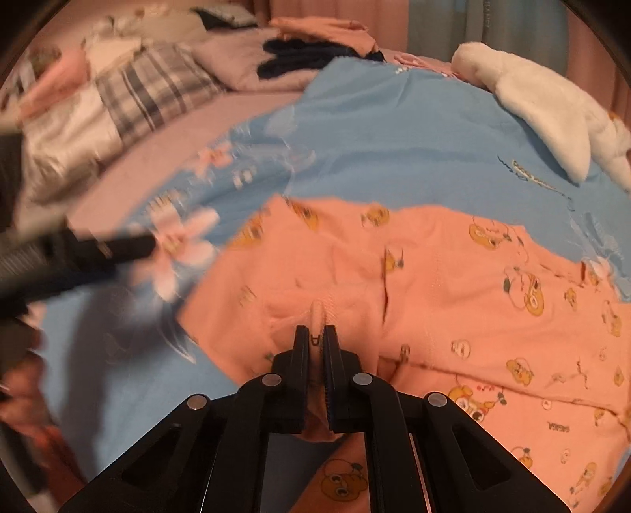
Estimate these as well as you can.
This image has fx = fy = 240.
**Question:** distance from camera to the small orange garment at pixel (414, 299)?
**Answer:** 142 mm

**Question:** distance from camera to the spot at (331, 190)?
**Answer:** 229 mm

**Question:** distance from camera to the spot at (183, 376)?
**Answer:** 132 mm

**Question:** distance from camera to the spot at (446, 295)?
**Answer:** 139 mm

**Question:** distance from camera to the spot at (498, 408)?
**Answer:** 101 mm

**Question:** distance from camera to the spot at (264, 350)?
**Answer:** 136 mm

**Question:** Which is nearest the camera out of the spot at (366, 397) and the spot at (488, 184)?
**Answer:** the spot at (366, 397)

